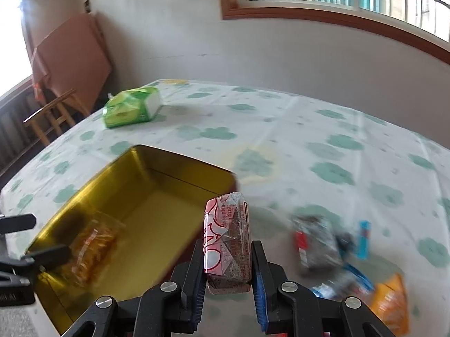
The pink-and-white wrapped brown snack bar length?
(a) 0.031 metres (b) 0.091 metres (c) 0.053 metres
c
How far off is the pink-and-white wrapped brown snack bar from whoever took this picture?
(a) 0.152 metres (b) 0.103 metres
b
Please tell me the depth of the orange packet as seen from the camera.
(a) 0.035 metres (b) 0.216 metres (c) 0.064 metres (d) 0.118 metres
d
